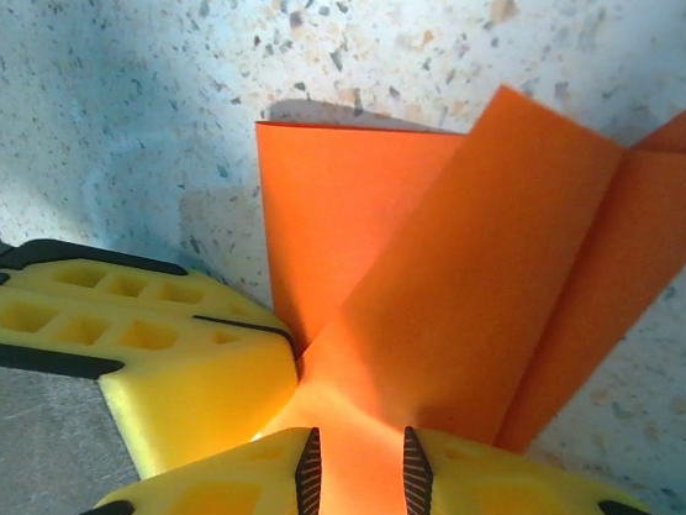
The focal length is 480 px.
From where the picture was taken, pixel x=4, y=305 is about 9.6 centimetres away.
Depth-wise, of pixel x=316, y=166 and pixel x=592, y=61, the nearer is pixel x=592, y=61.
Pixel x=305, y=0 has a depth from the camera of 8.8 centimetres.
Pixel x=305, y=0 lies at a distance from pixel x=202, y=427 of about 8.2 centimetres.
A string stretched from pixel x=4, y=305 to pixel x=492, y=379 would measure 9.3 centimetres.
